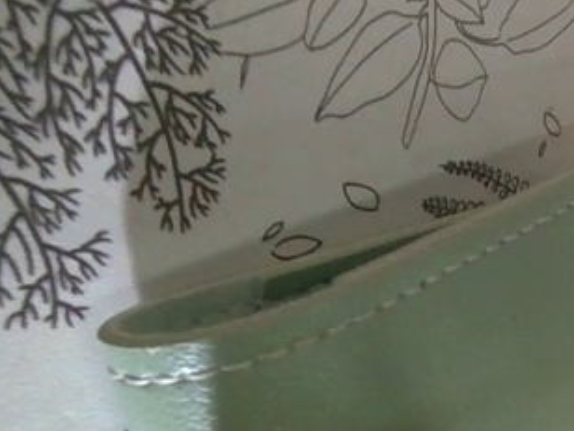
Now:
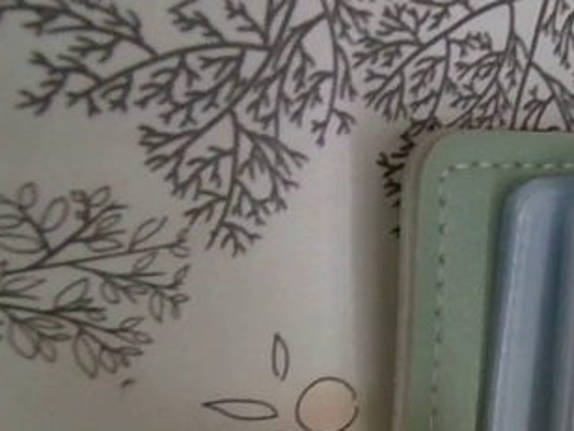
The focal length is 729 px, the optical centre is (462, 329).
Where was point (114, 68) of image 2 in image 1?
out of view
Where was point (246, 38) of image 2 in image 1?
out of view
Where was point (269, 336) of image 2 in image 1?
out of view
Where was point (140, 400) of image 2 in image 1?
out of view
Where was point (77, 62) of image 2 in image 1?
out of view
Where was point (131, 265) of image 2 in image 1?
out of view
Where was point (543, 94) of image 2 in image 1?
out of view
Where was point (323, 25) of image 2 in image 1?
out of view
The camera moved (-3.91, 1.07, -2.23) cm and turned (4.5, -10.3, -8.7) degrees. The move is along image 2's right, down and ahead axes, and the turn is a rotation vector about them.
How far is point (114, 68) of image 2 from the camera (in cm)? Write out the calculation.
Match in image 1: out of view, so can't triangulate
Depth ≈ 6.3 cm
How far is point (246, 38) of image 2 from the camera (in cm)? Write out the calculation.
Match in image 1: out of view, so can't triangulate
Depth ≈ 6.8 cm
